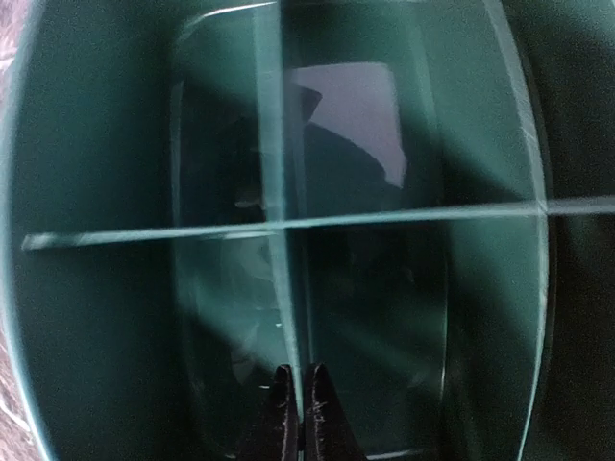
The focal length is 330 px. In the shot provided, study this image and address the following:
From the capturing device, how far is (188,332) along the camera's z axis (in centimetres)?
14.4

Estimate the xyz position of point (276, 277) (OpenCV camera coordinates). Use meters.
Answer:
(-0.010, 0.020, 0.142)

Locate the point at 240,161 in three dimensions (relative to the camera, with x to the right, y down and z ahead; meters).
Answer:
(-0.026, -0.031, 0.144)

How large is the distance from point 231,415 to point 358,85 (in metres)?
0.170

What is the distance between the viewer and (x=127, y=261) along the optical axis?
11.5 centimetres

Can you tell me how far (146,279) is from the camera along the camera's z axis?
4.90 inches

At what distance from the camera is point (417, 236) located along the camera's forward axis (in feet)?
0.458

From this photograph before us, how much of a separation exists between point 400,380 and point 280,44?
0.561 ft

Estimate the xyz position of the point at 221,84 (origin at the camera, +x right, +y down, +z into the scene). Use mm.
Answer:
(-37, -70, 145)

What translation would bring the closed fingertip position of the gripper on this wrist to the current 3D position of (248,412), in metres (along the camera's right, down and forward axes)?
(-0.024, 0.035, 0.046)

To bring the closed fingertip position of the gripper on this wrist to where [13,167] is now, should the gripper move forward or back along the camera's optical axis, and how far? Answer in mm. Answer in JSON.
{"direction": "back", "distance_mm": 30}

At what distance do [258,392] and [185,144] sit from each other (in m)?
0.121

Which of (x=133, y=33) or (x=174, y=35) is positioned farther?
(x=174, y=35)

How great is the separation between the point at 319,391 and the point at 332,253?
0.229 feet

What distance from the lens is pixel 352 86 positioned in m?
0.145

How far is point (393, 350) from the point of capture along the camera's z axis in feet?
0.456

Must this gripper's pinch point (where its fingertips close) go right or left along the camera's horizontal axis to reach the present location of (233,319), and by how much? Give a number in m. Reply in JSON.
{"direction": "left", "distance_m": 0.030}

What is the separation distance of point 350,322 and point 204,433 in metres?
0.093

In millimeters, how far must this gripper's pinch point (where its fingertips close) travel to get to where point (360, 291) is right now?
60

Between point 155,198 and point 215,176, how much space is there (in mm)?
29

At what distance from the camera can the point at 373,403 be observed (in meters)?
0.137

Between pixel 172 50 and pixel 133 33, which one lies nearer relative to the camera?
pixel 133 33

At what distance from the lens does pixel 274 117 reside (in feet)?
0.473

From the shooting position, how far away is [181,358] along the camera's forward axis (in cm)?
13.9
